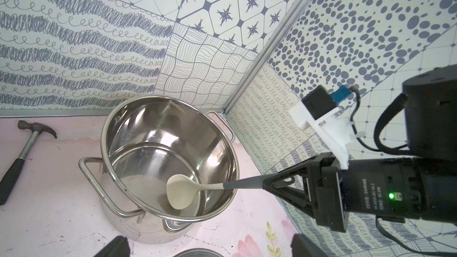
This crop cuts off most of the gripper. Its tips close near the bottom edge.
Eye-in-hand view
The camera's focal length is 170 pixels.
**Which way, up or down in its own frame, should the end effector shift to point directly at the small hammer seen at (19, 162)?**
down

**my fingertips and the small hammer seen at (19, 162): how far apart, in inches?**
about 16.5 in

